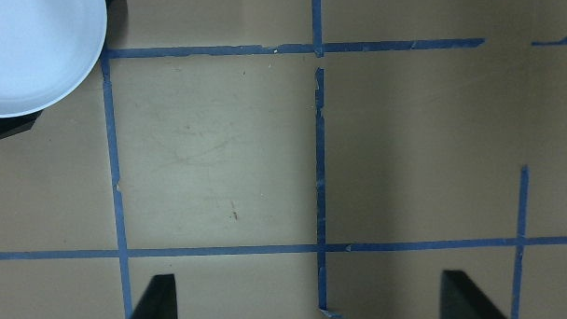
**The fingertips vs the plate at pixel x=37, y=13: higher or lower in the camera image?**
lower

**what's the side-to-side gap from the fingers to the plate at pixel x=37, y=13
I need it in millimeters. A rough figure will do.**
262 to the left

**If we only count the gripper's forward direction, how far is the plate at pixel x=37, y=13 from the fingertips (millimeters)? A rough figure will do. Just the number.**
314

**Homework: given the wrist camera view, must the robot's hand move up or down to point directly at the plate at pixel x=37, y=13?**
up

